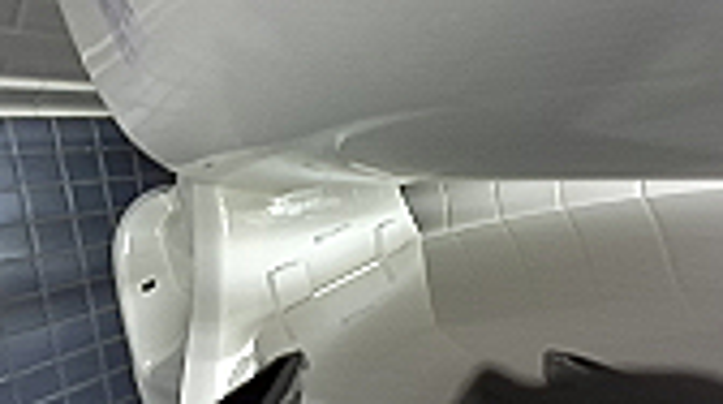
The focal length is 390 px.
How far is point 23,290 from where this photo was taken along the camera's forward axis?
56.8cm

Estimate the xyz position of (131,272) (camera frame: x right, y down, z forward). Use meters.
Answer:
(-0.360, 0.099, 0.618)

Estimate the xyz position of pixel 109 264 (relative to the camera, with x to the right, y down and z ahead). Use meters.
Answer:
(-0.412, 0.089, 0.644)

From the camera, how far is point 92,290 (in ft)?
2.052

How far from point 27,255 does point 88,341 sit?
6.35 inches

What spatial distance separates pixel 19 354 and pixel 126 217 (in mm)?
242

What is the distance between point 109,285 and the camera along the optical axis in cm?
64.1

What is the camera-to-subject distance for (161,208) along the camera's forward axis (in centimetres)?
63.6

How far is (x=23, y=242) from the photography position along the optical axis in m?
0.572

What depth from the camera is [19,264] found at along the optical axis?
56.7 centimetres

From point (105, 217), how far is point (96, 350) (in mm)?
218

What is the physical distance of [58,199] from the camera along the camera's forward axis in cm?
60.5

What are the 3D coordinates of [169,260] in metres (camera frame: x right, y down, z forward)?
(-0.313, 0.082, 0.650)

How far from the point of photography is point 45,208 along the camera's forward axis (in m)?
0.593

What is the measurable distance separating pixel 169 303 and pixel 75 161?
0.273 m

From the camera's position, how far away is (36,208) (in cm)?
58.6

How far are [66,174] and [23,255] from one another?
0.137 metres
